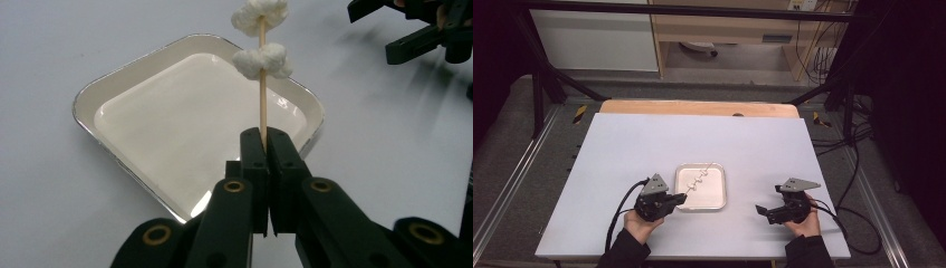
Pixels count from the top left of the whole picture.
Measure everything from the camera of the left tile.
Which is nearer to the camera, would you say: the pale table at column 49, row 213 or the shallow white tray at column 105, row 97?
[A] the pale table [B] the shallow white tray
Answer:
[A]
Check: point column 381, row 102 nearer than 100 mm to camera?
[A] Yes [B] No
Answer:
[B]
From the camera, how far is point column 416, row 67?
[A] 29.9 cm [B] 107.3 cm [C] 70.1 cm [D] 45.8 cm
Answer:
[A]
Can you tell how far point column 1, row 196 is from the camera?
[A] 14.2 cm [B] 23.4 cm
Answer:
[A]
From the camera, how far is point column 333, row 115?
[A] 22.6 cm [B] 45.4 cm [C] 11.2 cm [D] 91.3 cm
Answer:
[A]
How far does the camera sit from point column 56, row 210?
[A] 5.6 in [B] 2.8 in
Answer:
[A]
